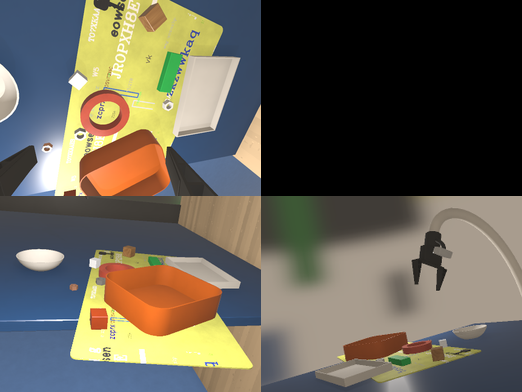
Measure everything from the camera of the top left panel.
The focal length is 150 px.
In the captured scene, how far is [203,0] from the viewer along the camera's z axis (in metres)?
0.325

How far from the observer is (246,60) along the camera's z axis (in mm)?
438

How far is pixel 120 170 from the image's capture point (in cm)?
45.0

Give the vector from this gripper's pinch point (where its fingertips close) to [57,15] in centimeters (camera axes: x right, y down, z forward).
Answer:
(-10.4, -19.0, 13.9)

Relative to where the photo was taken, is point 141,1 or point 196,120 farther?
point 196,120

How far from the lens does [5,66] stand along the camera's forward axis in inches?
10.32

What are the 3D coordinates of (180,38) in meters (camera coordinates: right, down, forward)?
(0.117, -0.138, 0.341)

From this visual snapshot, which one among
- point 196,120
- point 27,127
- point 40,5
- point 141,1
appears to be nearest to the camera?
point 40,5

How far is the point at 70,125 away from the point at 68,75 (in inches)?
4.74

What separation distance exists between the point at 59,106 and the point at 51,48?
12.3 centimetres

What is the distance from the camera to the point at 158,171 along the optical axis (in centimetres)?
50.4

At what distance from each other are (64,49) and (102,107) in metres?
0.149

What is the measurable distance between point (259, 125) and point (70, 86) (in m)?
0.680

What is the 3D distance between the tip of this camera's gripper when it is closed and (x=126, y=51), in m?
0.246

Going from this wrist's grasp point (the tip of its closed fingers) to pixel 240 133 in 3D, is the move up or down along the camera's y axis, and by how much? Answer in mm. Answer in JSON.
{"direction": "down", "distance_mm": 97}

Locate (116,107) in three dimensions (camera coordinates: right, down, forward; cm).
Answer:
(-3.5, 2.4, 36.2)

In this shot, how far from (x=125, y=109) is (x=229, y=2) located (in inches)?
13.93

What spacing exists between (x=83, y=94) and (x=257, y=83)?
22.33 inches

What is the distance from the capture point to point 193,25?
339mm

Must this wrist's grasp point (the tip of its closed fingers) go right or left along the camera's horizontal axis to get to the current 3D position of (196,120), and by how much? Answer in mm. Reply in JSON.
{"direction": "right", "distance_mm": 236}

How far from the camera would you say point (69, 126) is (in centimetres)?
34.3

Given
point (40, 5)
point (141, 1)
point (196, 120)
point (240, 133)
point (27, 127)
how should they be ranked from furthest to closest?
1. point (240, 133)
2. point (196, 120)
3. point (27, 127)
4. point (141, 1)
5. point (40, 5)

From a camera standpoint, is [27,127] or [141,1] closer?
[141,1]

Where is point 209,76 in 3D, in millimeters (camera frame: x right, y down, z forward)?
(222, -62, 410)

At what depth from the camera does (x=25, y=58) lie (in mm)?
266

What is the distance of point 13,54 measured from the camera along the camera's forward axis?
25.8 cm
